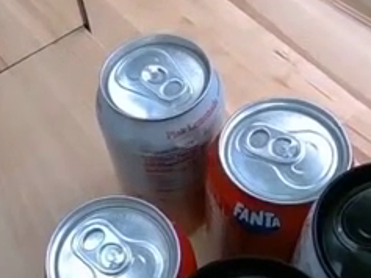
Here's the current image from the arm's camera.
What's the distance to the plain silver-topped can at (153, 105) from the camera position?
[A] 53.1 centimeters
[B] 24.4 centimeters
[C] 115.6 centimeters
B
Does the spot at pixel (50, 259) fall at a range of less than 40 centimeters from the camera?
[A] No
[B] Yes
B
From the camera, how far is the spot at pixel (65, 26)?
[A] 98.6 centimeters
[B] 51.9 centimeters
B
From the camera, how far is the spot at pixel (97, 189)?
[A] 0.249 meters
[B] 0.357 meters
B
